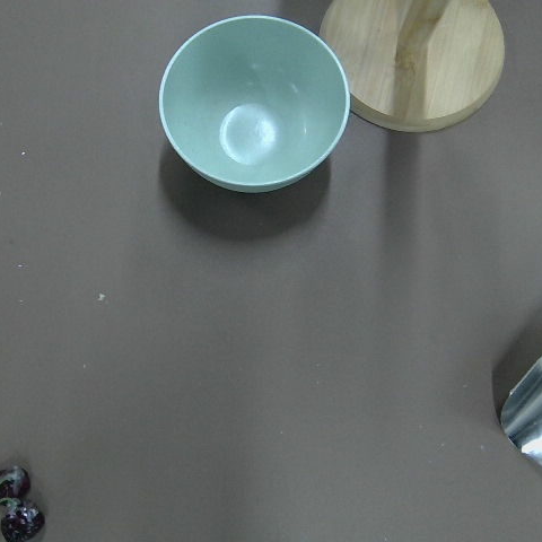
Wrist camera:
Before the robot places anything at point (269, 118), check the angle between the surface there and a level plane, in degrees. 6
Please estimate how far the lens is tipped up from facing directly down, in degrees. 13
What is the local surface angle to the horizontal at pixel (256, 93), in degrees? 25
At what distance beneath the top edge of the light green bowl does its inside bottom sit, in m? 0.047
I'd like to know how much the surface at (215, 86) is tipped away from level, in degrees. 47
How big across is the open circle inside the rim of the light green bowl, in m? 0.126
